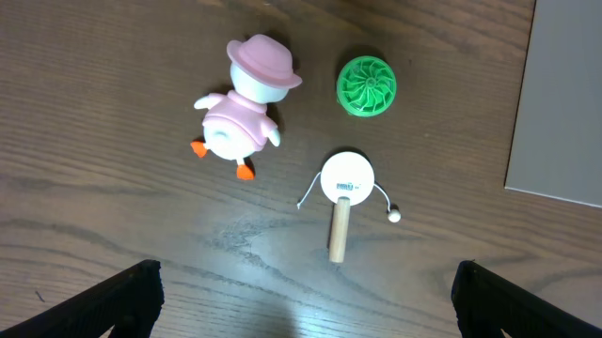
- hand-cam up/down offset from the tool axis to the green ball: up 2.4 cm
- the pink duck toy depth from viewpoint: 24.1 cm
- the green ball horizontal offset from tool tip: right 5.4 cm
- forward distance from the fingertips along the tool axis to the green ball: 19.0 cm
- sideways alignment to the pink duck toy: left 5.0 cm
